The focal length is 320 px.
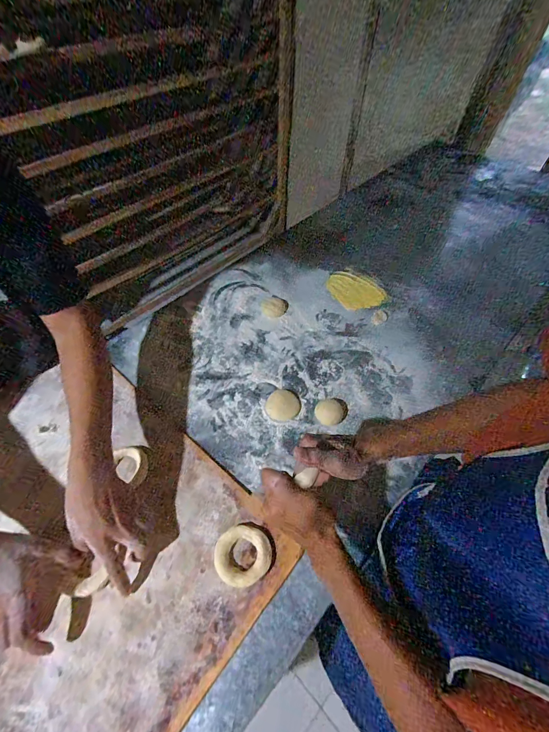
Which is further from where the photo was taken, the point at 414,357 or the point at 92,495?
the point at 414,357

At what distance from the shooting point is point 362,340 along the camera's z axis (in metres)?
0.685

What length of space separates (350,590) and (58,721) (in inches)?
14.52

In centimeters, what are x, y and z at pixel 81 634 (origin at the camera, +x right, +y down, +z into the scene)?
(-24.8, 34.4, 40.7)

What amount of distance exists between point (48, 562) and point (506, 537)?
0.541 m

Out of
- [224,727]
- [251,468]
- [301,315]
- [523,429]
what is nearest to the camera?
[523,429]

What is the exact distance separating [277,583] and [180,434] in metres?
0.275

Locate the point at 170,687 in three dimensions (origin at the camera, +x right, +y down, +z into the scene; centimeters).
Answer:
(-12.5, 38.5, 38.0)

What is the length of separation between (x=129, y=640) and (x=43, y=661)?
0.101 meters

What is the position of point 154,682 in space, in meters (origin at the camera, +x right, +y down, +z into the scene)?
(-0.145, 0.382, 0.383)

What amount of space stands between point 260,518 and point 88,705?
0.917ft

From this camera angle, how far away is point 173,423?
572mm

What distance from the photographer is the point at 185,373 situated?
63.5 centimetres

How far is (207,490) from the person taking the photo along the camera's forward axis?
0.509 metres

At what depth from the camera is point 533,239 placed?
419 mm

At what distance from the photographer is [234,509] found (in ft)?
1.608

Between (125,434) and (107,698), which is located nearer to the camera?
(107,698)

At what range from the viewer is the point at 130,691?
379 mm

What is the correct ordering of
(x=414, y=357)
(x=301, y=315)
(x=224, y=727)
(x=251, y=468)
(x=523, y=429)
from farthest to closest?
(x=301, y=315), (x=414, y=357), (x=251, y=468), (x=224, y=727), (x=523, y=429)

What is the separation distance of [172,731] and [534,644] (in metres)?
0.393

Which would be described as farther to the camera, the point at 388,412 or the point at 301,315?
the point at 301,315

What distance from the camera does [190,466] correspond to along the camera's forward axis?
52.9 centimetres

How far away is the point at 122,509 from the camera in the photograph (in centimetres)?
44.0
